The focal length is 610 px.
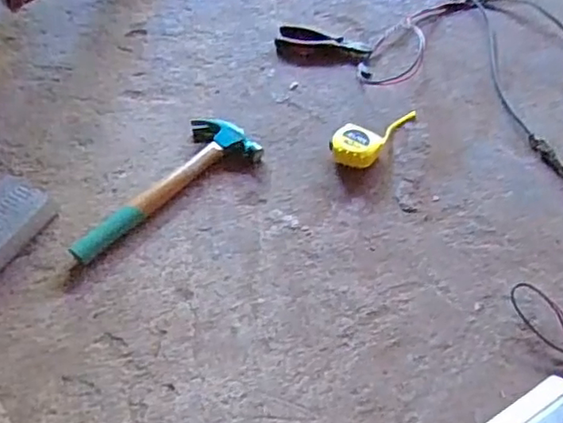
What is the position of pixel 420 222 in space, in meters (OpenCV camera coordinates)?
(0.182, 0.014, 0.782)

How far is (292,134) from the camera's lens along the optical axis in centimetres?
86.5

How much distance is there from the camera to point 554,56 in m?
0.93

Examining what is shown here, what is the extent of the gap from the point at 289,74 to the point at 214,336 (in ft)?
1.41

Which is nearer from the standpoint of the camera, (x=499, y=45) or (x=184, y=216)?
(x=184, y=216)

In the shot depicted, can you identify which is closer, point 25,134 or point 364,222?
point 364,222

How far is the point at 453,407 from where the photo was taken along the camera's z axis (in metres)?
0.65

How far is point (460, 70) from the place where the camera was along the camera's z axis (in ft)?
3.03

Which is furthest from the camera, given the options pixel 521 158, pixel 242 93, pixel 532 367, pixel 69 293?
pixel 242 93

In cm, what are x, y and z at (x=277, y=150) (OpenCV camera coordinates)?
(-0.5, -8.5, 85.1)

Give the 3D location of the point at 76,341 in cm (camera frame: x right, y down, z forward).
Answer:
(-22.8, 14.5, 70.7)

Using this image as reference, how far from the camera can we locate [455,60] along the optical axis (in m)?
0.93

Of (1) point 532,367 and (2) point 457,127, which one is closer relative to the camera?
(1) point 532,367

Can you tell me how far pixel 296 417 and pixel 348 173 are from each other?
1.086 ft

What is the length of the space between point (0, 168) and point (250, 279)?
38.1 cm

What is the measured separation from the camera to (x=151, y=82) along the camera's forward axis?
92.4 cm

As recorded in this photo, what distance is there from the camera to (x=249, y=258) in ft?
2.49

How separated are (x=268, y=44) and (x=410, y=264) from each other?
43.9 cm

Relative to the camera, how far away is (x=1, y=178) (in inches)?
33.07

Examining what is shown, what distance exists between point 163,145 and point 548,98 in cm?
57.9

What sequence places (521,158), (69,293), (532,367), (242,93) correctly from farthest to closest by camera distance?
1. (242,93)
2. (521,158)
3. (69,293)
4. (532,367)

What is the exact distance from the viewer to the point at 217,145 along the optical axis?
82.8 centimetres

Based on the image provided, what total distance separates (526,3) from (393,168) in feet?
1.39
